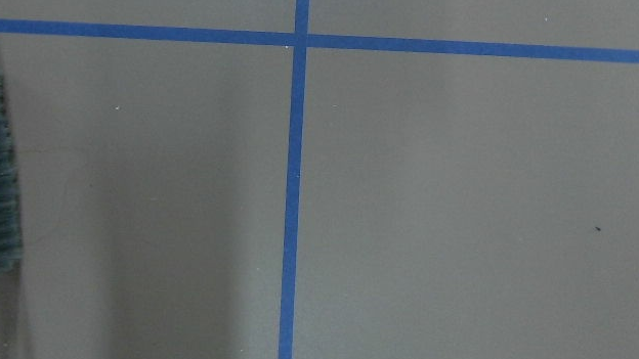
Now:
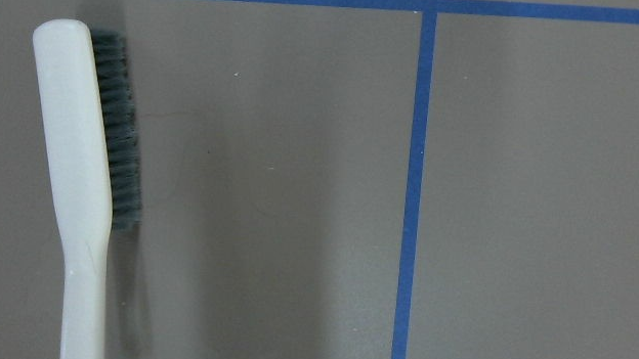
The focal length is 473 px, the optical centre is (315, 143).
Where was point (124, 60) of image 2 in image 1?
[1, 98]
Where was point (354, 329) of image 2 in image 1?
[241, 350]
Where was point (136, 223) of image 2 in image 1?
[17, 261]
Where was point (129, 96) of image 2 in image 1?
[7, 133]
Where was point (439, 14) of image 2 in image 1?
[309, 49]
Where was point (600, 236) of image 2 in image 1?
[460, 245]
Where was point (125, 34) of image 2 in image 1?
[2, 71]
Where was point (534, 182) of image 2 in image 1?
[399, 199]
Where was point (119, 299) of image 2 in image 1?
[0, 339]
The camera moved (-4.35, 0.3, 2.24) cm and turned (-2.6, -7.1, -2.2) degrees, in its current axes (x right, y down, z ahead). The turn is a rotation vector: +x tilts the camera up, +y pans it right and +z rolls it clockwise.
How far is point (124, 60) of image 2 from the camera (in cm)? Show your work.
In image 1: (1, 98)
Lens distortion: small
Without the rotation = (1, 98) rotated by (2.6, 7.1, 2.2) degrees = (80, 70)
Disparity in x = 80 - 124 = -44 px
Pixels from centre = 80 - 315 = -235 px
Depth = (focal length * move right - pixels from centre * move ahead) / disparity = (473 * (-4.35) - (-235) * 2.24) / (-44) = (-2057.55 - (-526.4)) / (-44) = -1531.15 / (-44) = 34.8 cm
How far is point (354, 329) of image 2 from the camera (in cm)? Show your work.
In image 1: (241, 350)
Lens distortion: small
Without the rotation = (241, 350) rotated by (2.6, 7.1, 2.2) degrees = (294, 321)
Disparity in x = 294 - 354 = -60 px
Pixels from centre = 294 - 315 = -21 px
Depth = (focal length * move right - pixels from centre * move ahead) / disparity = (473 * (-4.35) - (-21) * 2.24) / (-60) = (-2057.55 - (-47.04)) / (-60) = -2010.51 / (-60) = 33.5 cm
